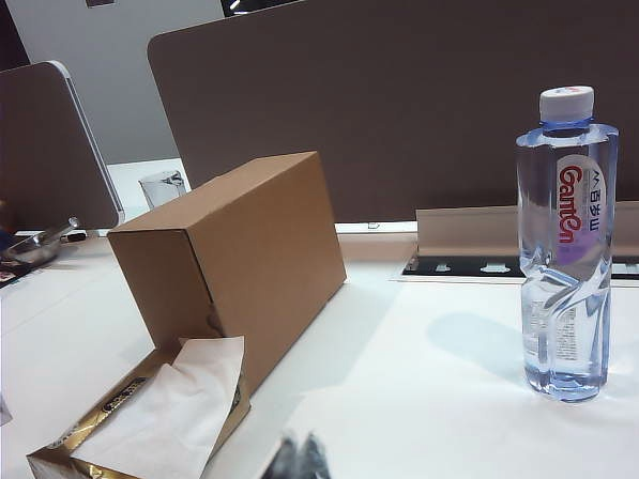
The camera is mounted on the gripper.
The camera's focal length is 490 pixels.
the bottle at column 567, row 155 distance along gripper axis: 23 cm
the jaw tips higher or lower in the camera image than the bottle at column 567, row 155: Lower
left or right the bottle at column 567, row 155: Right
